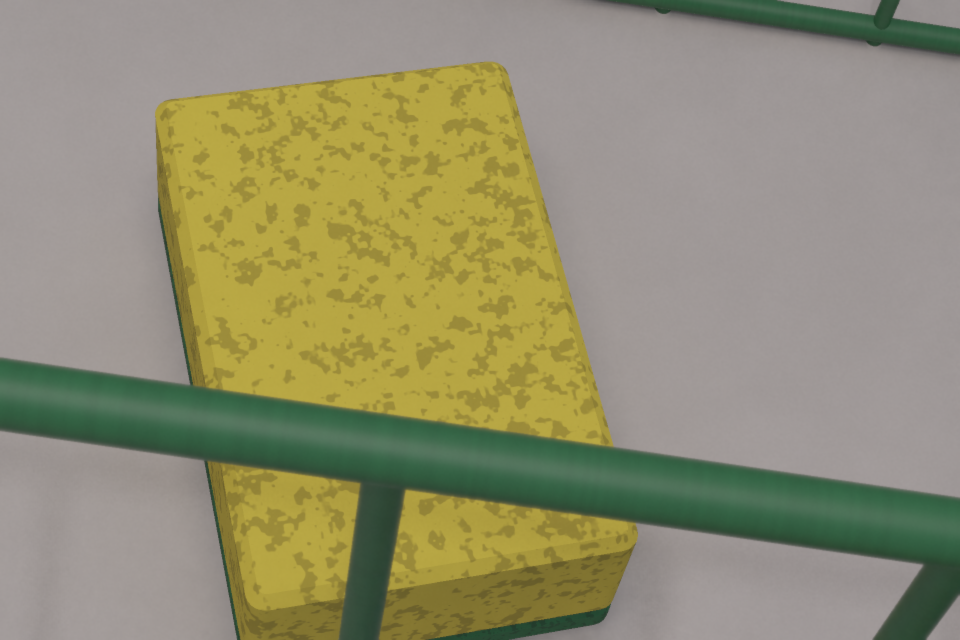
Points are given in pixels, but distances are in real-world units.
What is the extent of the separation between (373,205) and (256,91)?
0.104 ft

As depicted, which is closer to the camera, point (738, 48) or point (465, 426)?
point (465, 426)

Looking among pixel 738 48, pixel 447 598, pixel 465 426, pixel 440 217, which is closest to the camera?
pixel 465 426

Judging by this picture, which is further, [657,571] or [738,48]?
[738,48]

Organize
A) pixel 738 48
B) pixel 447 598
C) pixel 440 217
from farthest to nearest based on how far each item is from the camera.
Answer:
pixel 738 48 → pixel 440 217 → pixel 447 598

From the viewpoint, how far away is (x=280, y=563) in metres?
0.356

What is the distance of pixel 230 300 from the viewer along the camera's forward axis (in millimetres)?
379

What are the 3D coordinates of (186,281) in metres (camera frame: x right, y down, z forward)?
(-0.051, -0.007, 0.382)

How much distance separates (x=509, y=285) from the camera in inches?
15.22

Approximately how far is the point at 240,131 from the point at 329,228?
1.01 inches

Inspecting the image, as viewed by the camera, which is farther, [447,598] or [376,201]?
[376,201]

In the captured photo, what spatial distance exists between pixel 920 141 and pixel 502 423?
13.2cm

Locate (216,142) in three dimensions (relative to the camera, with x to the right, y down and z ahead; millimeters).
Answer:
(-47, -32, 395)

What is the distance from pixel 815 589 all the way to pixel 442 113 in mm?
110

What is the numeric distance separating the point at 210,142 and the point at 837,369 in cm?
12.8

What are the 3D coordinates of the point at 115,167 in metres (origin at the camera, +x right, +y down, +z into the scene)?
(-0.071, -0.030, 0.431)

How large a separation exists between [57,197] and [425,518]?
0.367 ft

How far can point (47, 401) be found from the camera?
16.4 centimetres

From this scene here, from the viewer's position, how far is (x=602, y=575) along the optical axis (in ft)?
1.223

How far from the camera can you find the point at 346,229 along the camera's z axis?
0.389 metres

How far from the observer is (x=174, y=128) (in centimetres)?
39.6

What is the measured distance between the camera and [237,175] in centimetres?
39.2

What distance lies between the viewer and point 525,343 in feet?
1.250
